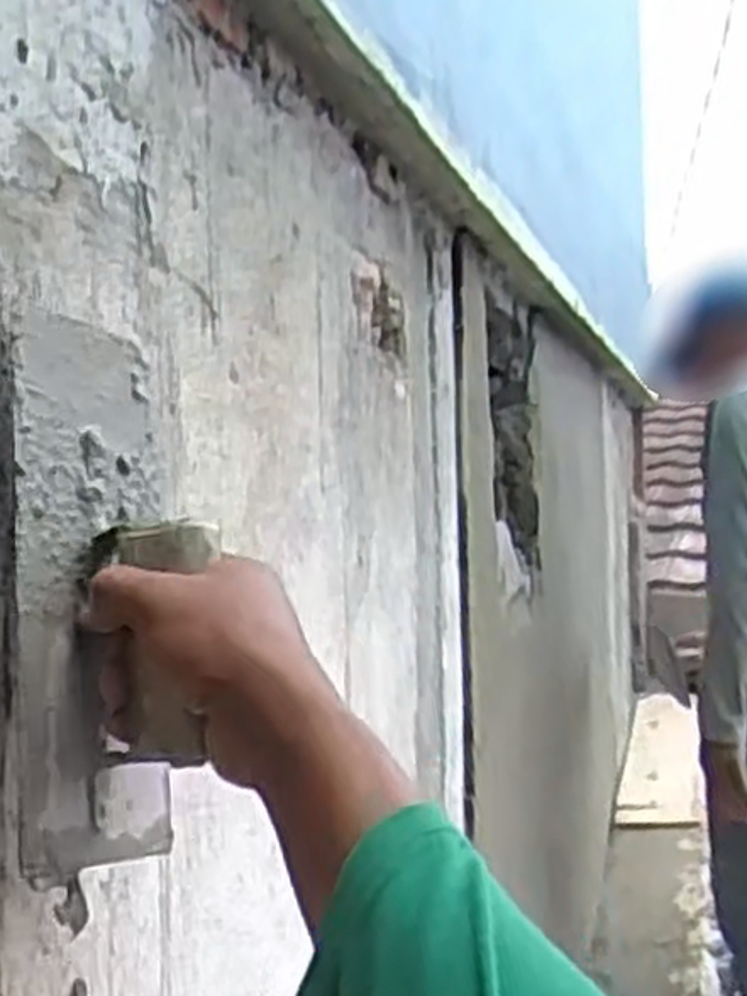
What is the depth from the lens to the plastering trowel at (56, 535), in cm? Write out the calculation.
Edge pixels: (80, 319), (91, 870)
Actual size across the view ≈ 25.8 cm
Size in the image = √((91 - 80)² + (870 - 319)²) = 551 px
Focal length ≈ 1190 px
Distance = focal length · actual size / size in the image = 1190 · 25.8 / 551 = 55.7 cm
